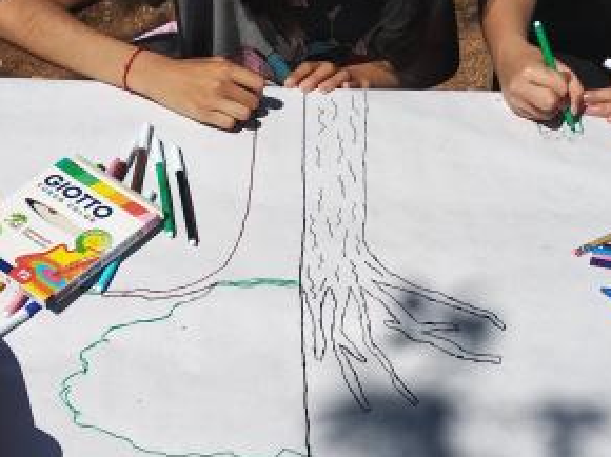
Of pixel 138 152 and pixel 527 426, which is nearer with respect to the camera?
pixel 527 426

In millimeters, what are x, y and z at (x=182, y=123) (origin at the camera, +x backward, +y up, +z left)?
(-1747, 189, 222)

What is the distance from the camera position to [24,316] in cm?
146

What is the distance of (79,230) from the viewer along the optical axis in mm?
1546

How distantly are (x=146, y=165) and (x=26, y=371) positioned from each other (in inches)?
17.2

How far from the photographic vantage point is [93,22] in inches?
136

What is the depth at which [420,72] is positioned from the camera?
2.28 meters

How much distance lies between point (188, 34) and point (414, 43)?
1.67ft

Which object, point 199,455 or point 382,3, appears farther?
point 382,3

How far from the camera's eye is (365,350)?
146cm

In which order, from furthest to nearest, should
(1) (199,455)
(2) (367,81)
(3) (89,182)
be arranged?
1. (2) (367,81)
2. (3) (89,182)
3. (1) (199,455)

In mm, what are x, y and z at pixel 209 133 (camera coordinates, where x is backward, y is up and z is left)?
(-1736, 169, 172)

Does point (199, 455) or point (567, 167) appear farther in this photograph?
point (567, 167)

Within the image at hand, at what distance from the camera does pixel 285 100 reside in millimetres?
1810

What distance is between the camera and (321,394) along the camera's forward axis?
1.41 metres

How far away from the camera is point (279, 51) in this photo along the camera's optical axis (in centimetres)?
217

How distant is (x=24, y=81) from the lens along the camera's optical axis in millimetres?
1804

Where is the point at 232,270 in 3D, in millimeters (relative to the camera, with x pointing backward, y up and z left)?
(-1543, -68, 117)

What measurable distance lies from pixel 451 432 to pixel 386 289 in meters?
0.27

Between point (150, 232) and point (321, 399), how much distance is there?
412 millimetres

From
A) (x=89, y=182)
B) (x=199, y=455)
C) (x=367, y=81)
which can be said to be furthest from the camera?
(x=367, y=81)

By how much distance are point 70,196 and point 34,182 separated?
70 mm

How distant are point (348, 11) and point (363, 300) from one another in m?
0.86
